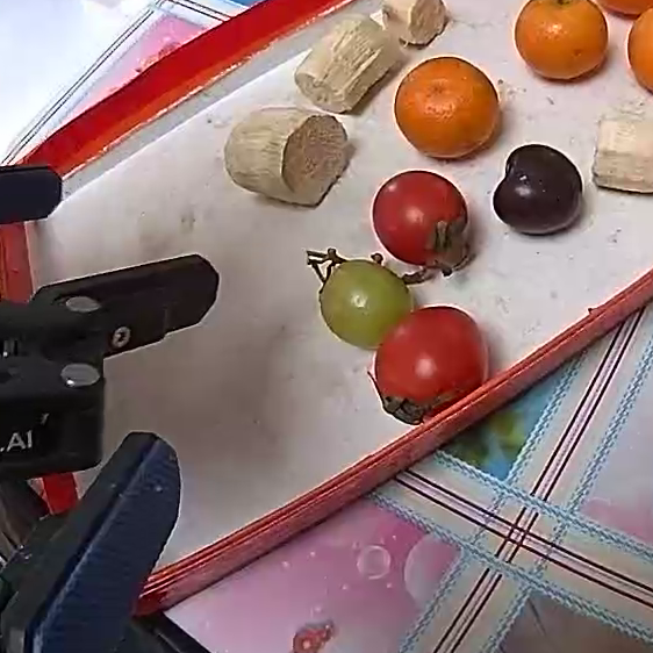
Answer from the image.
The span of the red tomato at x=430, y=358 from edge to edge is three centimetres.
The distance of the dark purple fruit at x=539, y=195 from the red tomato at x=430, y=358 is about six centimetres.
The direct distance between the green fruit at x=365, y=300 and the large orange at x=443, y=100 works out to seven centimetres.
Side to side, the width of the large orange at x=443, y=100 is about four centimetres.
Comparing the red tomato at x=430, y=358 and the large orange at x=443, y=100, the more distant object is the large orange.
